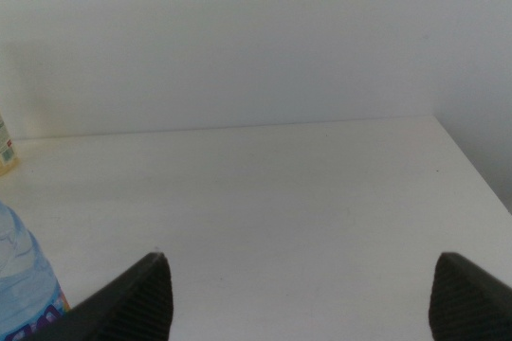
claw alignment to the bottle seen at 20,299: left by 0.149 metres, then down by 0.077 metres
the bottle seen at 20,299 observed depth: 0.238 metres
